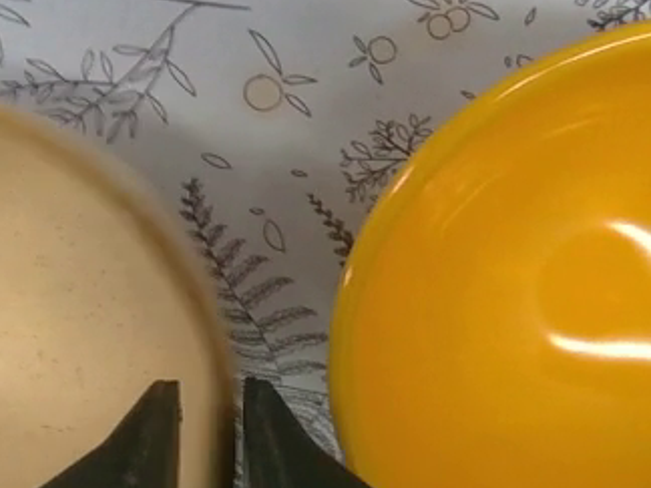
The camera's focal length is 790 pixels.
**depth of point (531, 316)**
I'd estimate 16.9 cm.

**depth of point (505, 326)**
I'd estimate 16.9 cm.

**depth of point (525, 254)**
I'd estimate 16.4 cm.

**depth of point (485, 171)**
I'd estimate 14.4 cm.

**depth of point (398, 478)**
I'd estimate 14.6 cm.

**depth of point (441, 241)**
I'd estimate 15.2 cm.

